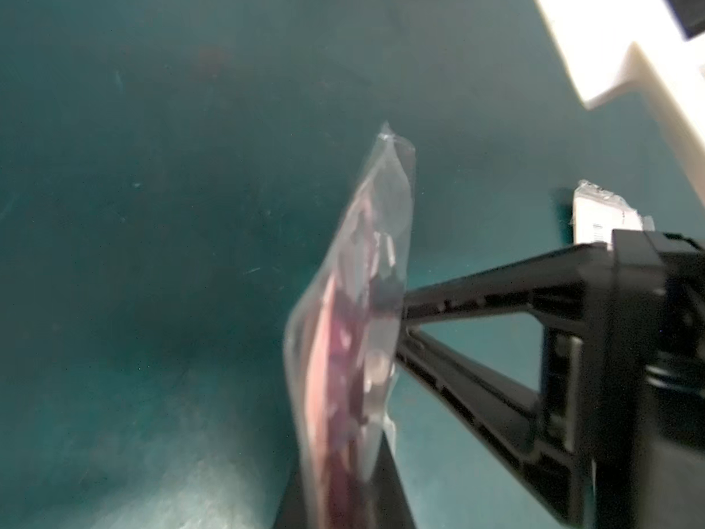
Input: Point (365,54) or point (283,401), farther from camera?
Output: point (365,54)
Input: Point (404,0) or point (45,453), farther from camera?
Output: point (404,0)
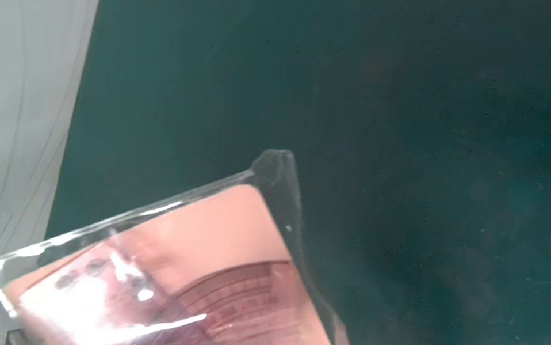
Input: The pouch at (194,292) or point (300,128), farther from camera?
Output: point (300,128)
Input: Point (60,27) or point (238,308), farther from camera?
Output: point (60,27)
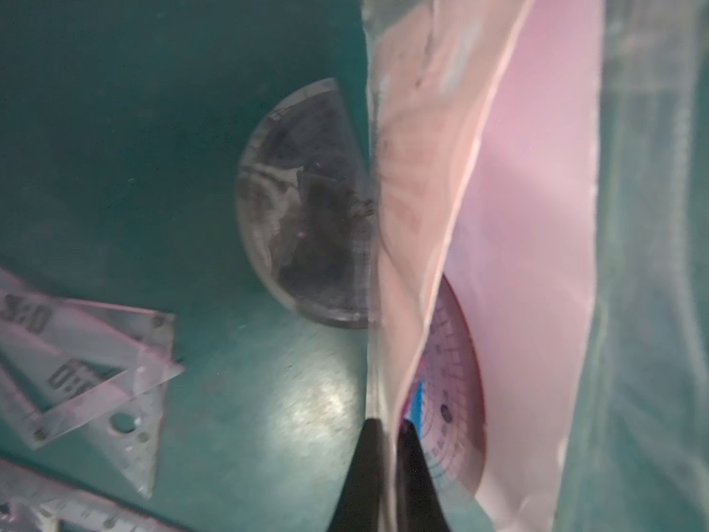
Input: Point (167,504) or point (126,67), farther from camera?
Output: point (167,504)
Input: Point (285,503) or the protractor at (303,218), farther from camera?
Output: point (285,503)
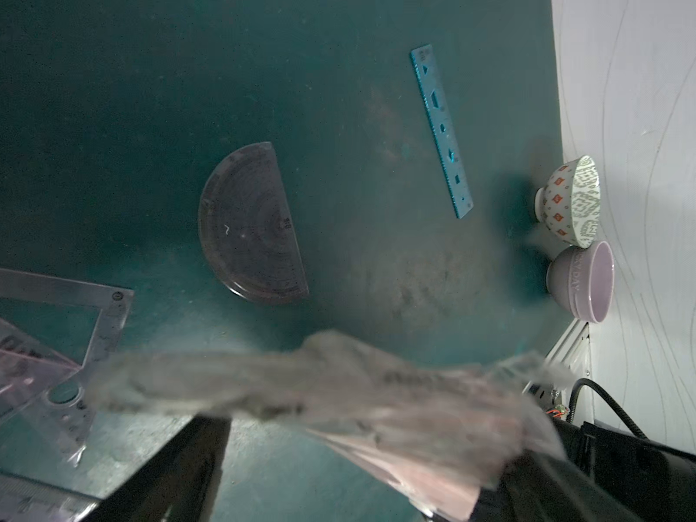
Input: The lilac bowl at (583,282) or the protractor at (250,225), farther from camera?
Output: lilac bowl
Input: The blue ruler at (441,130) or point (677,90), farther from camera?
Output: point (677,90)
